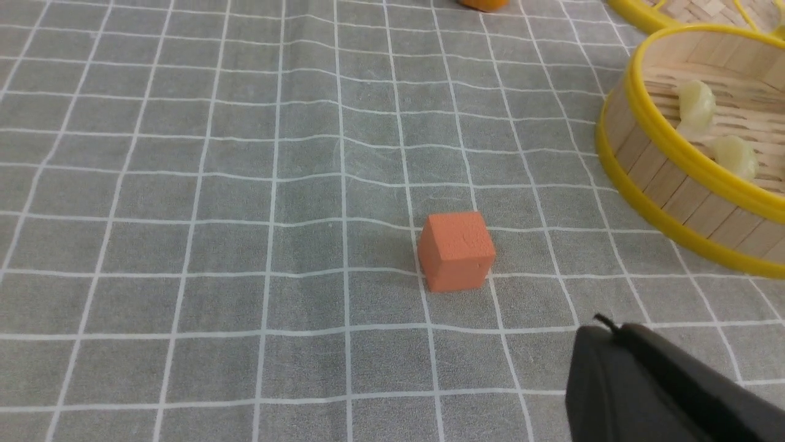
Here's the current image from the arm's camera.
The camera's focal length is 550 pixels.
What distance separates the orange cube at (456, 252) from the camera?
[A] 574 mm [B] 325 mm

B

For a 20 mm opening, is the orange cube at (456, 252) narrow enough?
[A] No [B] Yes

A

How distant is the orange cube at (456, 252) from the basket at (718, 212)?
[A] 872 mm [B] 188 mm [C] 404 mm

B

Give the depth of the basket at (718, 212) relative to the camera.
[A] 846 mm [B] 372 mm [C] 247 mm [D] 561 mm

B

